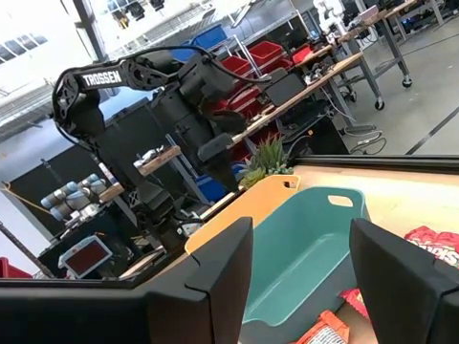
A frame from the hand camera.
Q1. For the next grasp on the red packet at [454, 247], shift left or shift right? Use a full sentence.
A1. The lateral correction needed for the red packet at [454, 247] is to the right.

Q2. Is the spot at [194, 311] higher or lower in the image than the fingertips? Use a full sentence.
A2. In the image, the spot at [194, 311] appears lower than the fingertips.

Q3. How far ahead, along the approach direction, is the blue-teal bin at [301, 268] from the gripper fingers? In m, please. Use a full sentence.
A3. The blue-teal bin at [301, 268] lies ahead of the gripper tips, along the gripper axis, by 0.255 m.

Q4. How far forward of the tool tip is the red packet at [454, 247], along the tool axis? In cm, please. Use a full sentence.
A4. The gripper's remaining advance to be level with the red packet at [454, 247] is 16.6 cm.

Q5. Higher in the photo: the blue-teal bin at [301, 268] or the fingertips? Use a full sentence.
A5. The fingertips are higher in the photo.

